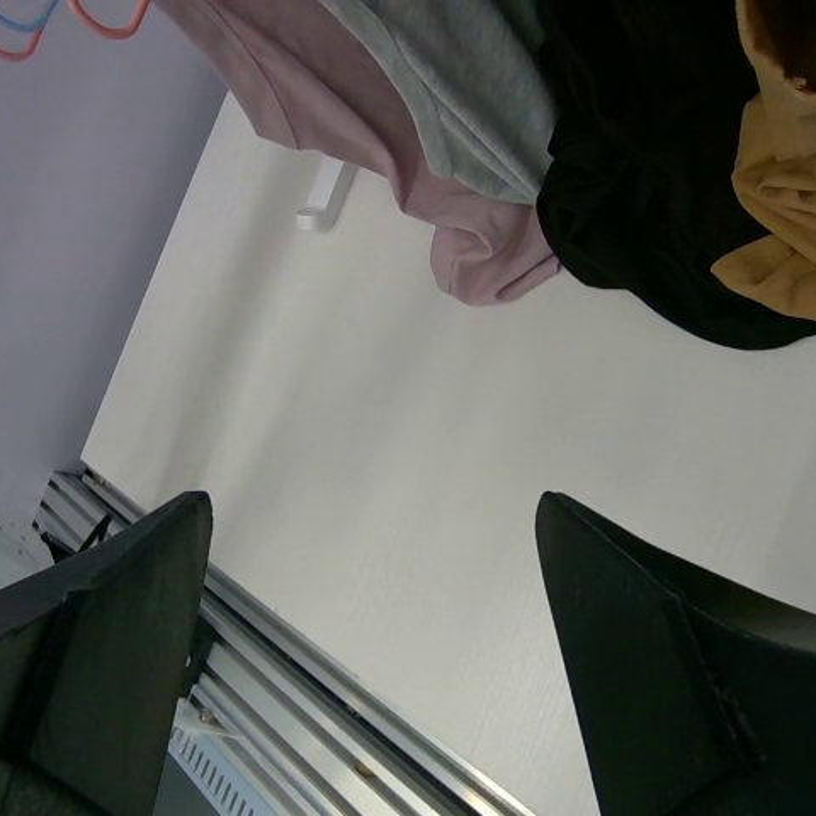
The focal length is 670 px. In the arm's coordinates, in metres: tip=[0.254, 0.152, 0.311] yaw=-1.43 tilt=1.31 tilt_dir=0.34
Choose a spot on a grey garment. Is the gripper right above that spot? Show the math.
Grey garment: pixel (459, 63)
Going straight down, the gripper lands at: (702, 601)
Offset right in the picture ≈ -0.037 m
Offset up in the picture ≈ 0.275 m
Picture right, in the arm's axes = (cos(yaw), sin(yaw)) = (cos(-1.43), sin(-1.43)) = (0.140, -0.990)
Picture up, in the arm's axes = (-sin(yaw), cos(yaw)) = (0.990, 0.140)
Move = offset right * picture right + offset up * picture up = -0.037 * (0.140, -0.990) + 0.275 * (0.990, 0.140) = (0.267, 0.075) m
Target = tip + move = (0.254, 0.152) + (0.267, 0.075) = (0.521, 0.227) m
Length of the move = sqrt(0.267^2 + 0.075^2) = 0.277 m
Lined up (within 0.02 m)? 0.277 >= 0.02, so no
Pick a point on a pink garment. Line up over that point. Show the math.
Pink garment: pixel (311, 92)
Going straight down, the gripper lands at: (702, 601)
Offset right in the picture ≈ -0.144 m
Offset up in the picture ≈ 0.321 m
Picture right, in the arm's axes = (cos(yaw), sin(yaw)) = (cos(-1.43), sin(-1.43)) = (0.140, -0.990)
Picture up, in the arm's axes = (-sin(yaw), cos(yaw)) = (0.990, 0.140)
Move = offset right * picture right + offset up * picture up = -0.144 * (0.140, -0.990) + 0.321 * (0.990, 0.140) = (0.298, 0.188) m
Target = tip + move = (0.254, 0.152) + (0.298, 0.188) = (0.552, 0.340) m
Length of the move = sqrt(0.298^2 + 0.188^2) = 0.352 m
Lined up to begin with (within 0.02 m)? 0.352 >= 0.02, so no
